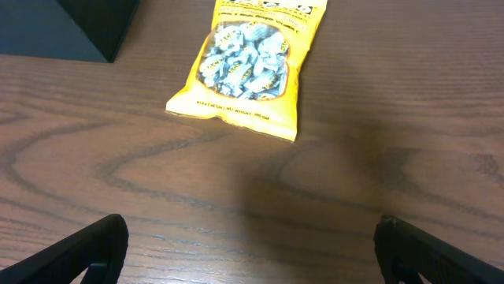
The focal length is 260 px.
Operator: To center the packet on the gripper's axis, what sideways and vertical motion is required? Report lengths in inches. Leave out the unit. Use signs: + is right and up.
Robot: [-0.3, 0.9]
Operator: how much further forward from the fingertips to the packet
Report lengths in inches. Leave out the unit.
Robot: 5.4
